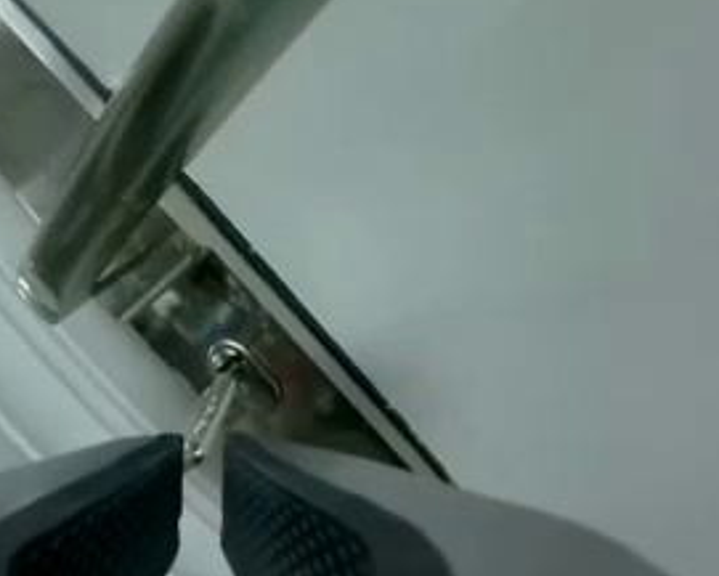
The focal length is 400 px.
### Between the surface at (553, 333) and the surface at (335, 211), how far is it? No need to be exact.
Approx. 0.09 metres.

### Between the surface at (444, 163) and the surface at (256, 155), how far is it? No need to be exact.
Approx. 0.06 metres.

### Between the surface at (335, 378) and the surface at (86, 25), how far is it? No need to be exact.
Approx. 0.17 metres.

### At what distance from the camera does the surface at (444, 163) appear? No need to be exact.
Approx. 0.13 metres.

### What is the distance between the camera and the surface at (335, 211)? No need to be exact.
Approx. 0.14 metres.

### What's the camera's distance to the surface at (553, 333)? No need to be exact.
Approx. 0.15 metres.

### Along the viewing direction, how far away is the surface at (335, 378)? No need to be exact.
Approx. 0.16 metres.

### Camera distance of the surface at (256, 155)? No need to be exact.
Approx. 0.13 metres.

